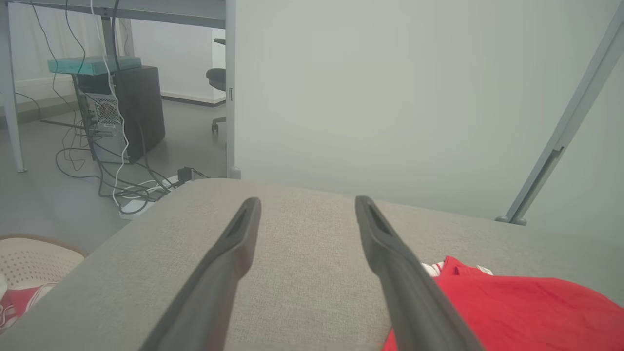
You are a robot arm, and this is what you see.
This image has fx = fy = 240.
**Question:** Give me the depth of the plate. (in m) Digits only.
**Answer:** Plate not found.

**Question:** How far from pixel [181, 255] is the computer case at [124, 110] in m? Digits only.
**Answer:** 1.247

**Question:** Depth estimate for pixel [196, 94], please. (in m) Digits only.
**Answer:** 2.777

